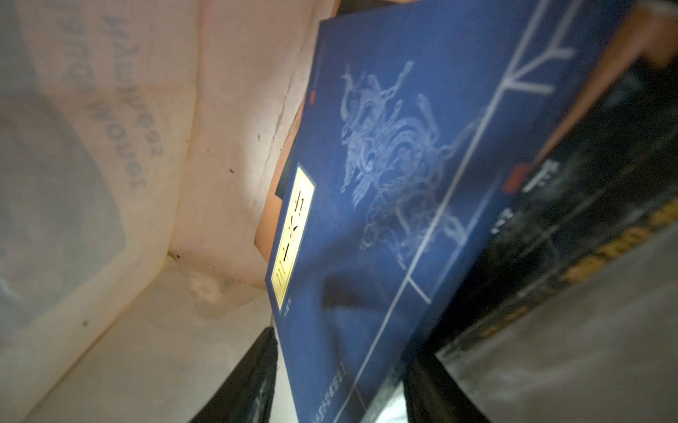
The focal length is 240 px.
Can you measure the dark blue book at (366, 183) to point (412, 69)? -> 3.8 centimeters.
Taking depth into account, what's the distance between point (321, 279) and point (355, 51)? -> 9.7 centimeters.
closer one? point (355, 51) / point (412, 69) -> Point (412, 69).
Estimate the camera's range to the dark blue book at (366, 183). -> 9.1 centimeters.
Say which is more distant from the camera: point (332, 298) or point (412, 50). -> Point (332, 298).
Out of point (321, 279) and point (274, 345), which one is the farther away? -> Point (321, 279).
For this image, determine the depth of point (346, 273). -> 10.1 centimeters.
